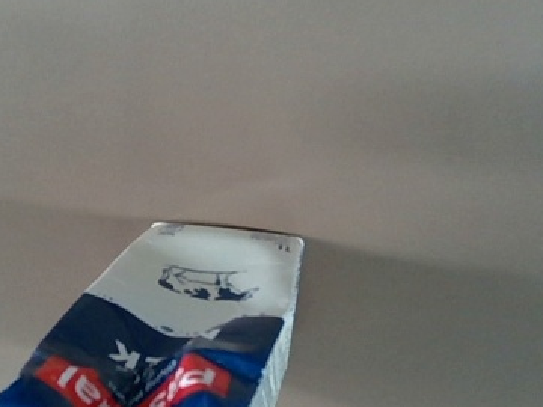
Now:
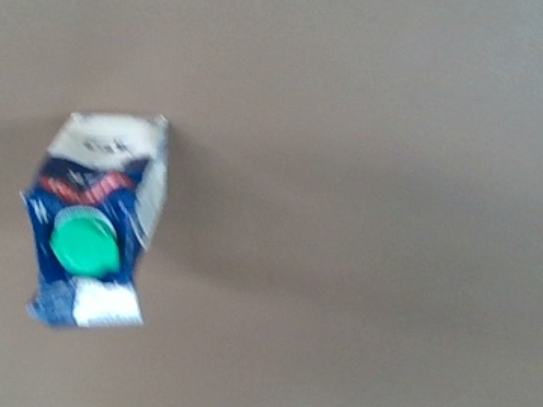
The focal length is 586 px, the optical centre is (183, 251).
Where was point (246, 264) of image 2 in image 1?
out of view
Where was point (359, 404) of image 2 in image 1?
out of view
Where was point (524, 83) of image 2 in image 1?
out of view
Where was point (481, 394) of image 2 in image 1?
out of view
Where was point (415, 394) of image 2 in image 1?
out of view
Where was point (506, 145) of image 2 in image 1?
out of view
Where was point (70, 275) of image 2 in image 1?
out of view
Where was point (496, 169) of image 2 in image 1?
out of view
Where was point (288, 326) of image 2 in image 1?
out of view
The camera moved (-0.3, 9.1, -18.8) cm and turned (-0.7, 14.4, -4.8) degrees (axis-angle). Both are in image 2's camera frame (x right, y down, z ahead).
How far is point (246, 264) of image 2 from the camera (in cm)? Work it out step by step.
Match in image 1: out of view, so can't triangulate
Depth ≈ 52.0 cm
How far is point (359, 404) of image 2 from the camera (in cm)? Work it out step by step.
Match in image 1: out of view, so can't triangulate
Depth ≈ 58.5 cm
